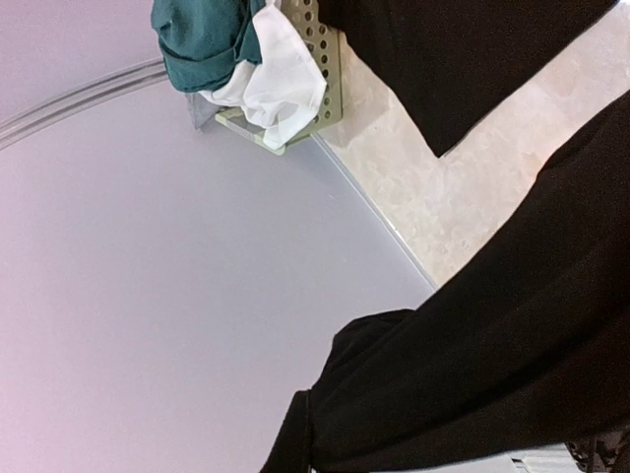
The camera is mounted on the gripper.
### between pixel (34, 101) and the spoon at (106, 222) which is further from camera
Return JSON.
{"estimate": null}

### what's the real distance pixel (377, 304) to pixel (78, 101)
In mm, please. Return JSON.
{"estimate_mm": 543}

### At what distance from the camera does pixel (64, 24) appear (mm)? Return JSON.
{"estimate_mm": 320}

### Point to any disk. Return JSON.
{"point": null}

